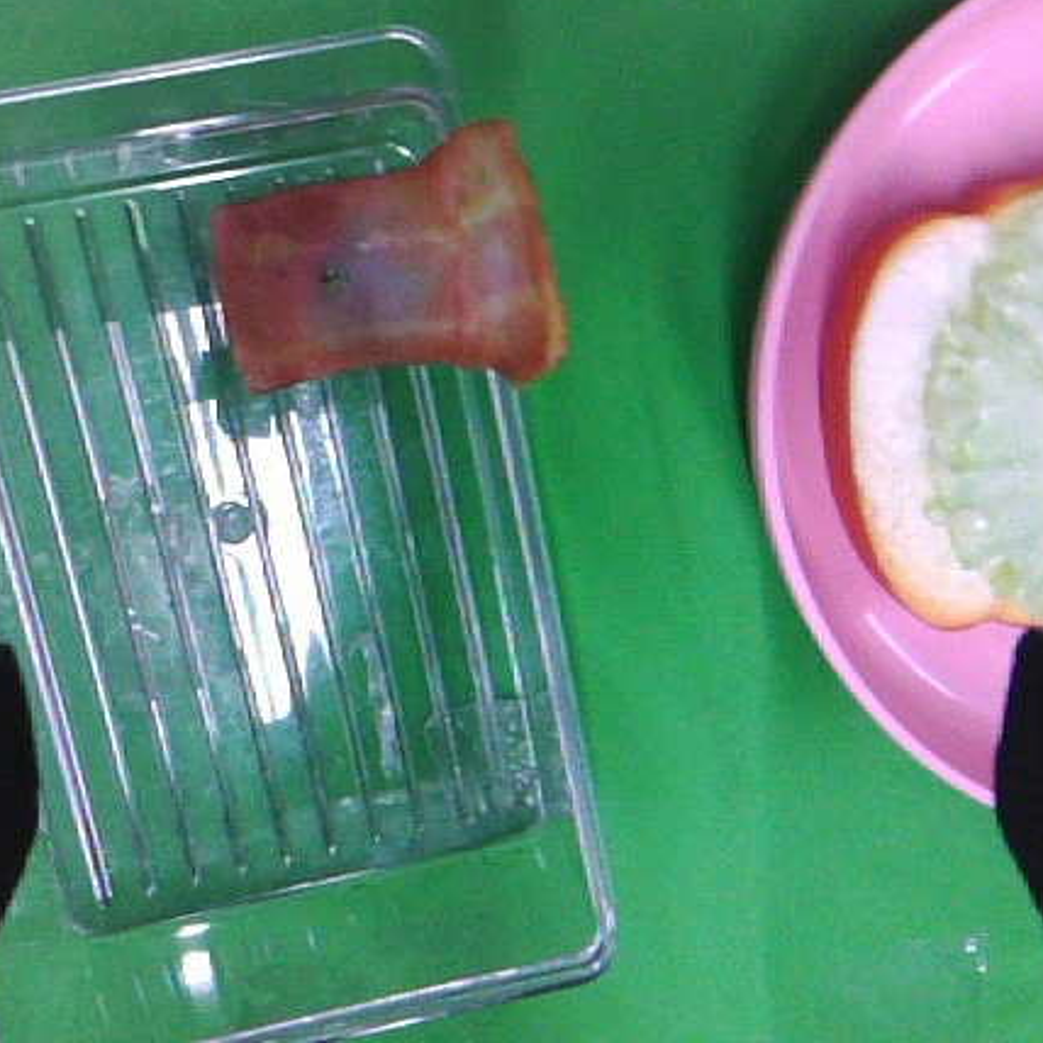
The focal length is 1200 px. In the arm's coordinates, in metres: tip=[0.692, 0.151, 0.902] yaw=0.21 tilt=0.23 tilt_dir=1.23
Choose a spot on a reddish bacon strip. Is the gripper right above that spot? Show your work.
Reddish bacon strip: pixel (420, 264)
Going straight down, the gripper lands at: (417, 420)
Gap right in the image ≈ 0.000 m
Gap up in the image ≈ 0.038 m
Image right, in the arm's axes = (cos(yaw), sin(yaw)) = (cos(0.21), sin(0.21)) = (0.978, 0.208)
Image up, in the arm's axes = (-sin(yaw), cos(yaw)) = (-0.208, 0.978)
Move = gap right × image right + gap up × image up = 0.000 × (0.978, 0.208) + 0.038 × (-0.208, 0.978) = (-0.008, 0.037) m
Target = tip + move = (0.692, 0.151) + (-0.008, 0.037) = (0.684, 0.188) m
Distance to move = √((-0.008)² + 0.037²) = 0.038 m
Lined up (within 0.02 m)? 0.038 ≥ 0.02, so no
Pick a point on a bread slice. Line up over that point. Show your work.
Bread slice: pixel (924, 264)
Going straight down, the gripper lands at: (417, 420)
Gap right in the image ≈ 0.111 m
Gap up in the image ≈ 0.040 m
Image right, in the arm's axes = (cos(yaw), sin(yaw)) = (cos(0.21), sin(0.21)) = (0.978, 0.208)
Image up, in the arm's axes = (-sin(yaw), cos(yaw)) = (-0.208, 0.978)
Move = gap right × image right + gap up × image up = 0.111 × (0.978, 0.208) + 0.040 × (-0.208, 0.978) = (0.100, 0.062) m
Target = tip + move = (0.692, 0.151) + (0.100, 0.062) = (0.792, 0.213) m
Distance to move = √(0.100² + 0.062²) = 0.118 m
Already lined up (within 0.02 m)? 0.118 ≥ 0.02, so no
